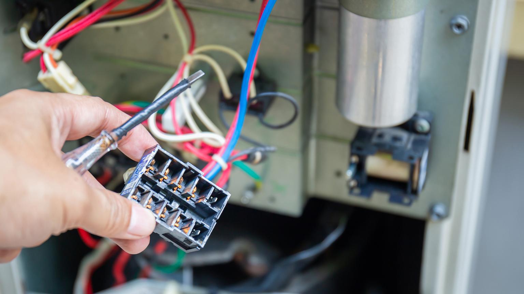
Can you estimate how wide the silver cylindrical capacitor actually is in cm? Roughly is fine. Number only.
5

How much jaw opening does the connector block at [176, 198] require in cm? Roughly is fine. Number only.
4

how far is the connector block at [176, 198] from the silver cylindrical capacitor at [378, 68] in real life
(in cm) Roughly is fine. Number only.
14

